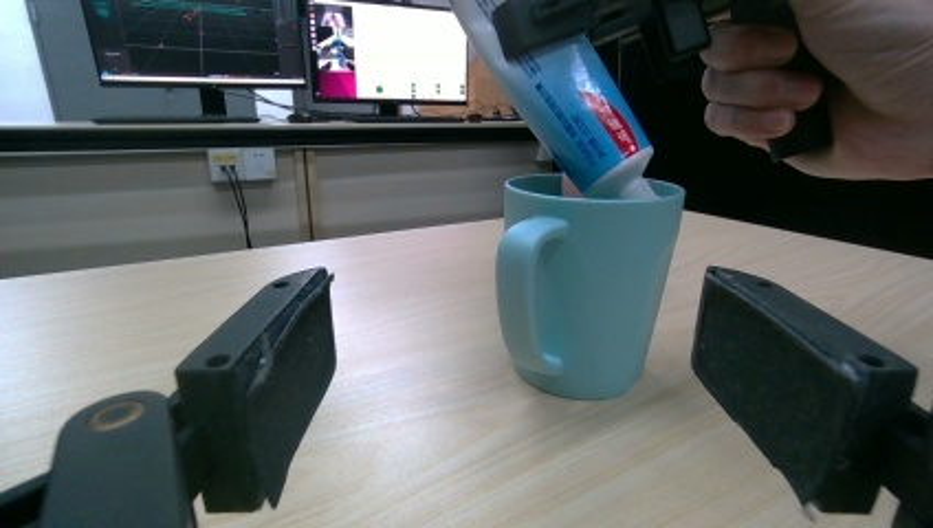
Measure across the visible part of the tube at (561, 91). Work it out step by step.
Physical size ≈ 4.2 cm
Edges: (524, 117), (602, 64)
Apparent size = √((602 − 524)² + (117 − 64)²) = 94 px
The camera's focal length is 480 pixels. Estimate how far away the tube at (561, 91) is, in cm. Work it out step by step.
Distance = focal length × physical size ÷ apparent size = 480 × 4.2 ÷ 94 = 21.4 cm
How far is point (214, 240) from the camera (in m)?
1.321
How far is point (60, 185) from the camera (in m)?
1.118
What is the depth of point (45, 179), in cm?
109.9
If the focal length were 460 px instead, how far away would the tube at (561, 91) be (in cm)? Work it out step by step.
Distance = focal length × physical size ÷ apparent size = 460 × 4.2 ÷ 94 = 20.6 cm
